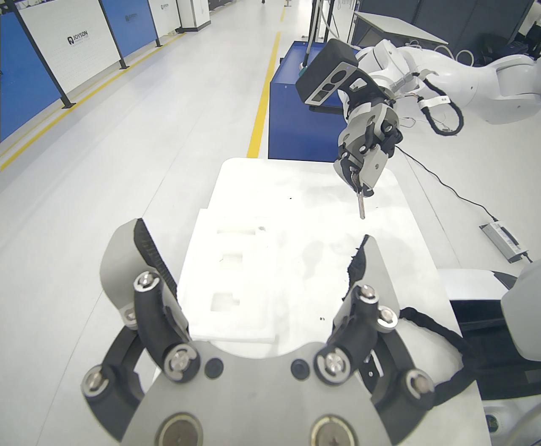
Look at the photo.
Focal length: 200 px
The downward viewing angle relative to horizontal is 51 deg.
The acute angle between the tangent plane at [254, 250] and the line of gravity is 85 deg.
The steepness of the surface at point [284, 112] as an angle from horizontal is 89 deg.
